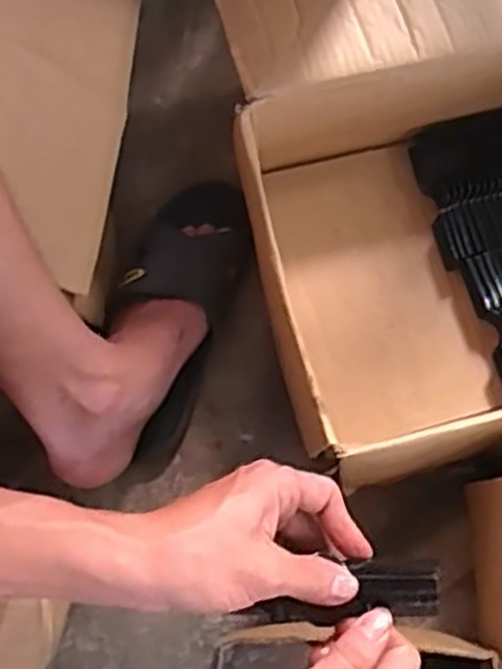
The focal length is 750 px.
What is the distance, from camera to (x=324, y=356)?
65.0 centimetres

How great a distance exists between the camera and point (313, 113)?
61.9 cm

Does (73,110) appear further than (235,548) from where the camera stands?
Yes

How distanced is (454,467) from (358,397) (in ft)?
0.32

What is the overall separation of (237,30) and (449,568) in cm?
47.1

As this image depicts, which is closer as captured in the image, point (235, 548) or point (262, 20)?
point (235, 548)

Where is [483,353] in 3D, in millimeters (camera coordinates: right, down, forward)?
(206, 16, 656)

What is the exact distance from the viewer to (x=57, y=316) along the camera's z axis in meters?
0.53

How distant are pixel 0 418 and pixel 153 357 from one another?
176 mm

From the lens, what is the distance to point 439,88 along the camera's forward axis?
0.62 metres

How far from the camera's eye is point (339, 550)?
0.45 metres

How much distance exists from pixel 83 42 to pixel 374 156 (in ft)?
0.92

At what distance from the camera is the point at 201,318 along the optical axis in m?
0.63

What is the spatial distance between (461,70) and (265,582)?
1.426ft

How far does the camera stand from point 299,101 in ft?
1.95

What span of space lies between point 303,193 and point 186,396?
21.1 centimetres

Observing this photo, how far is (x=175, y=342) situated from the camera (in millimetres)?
613

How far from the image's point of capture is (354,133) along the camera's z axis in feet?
2.19

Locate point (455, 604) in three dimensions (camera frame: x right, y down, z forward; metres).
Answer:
(0.165, 0.212, 0.620)

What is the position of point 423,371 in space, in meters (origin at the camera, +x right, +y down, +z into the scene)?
(0.150, 0.031, 0.651)
